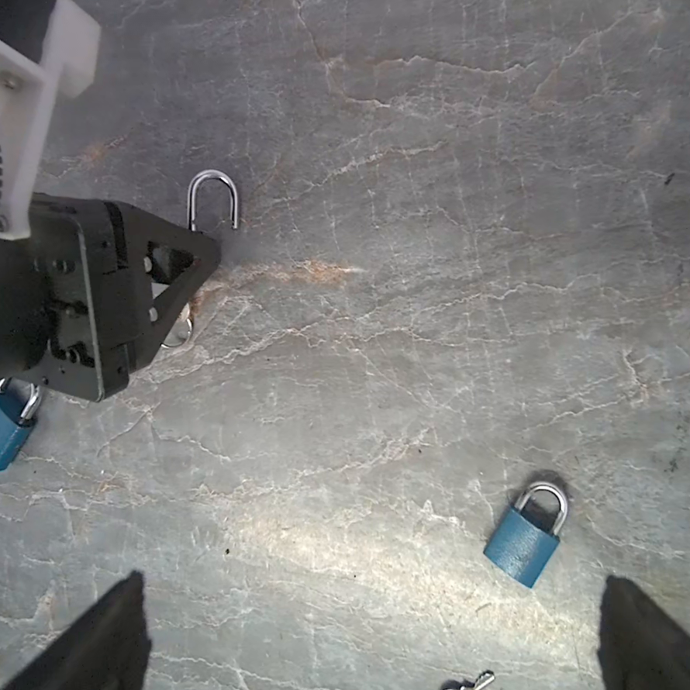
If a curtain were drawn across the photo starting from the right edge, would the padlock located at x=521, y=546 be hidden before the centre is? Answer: yes
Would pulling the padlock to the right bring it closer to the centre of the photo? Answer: no
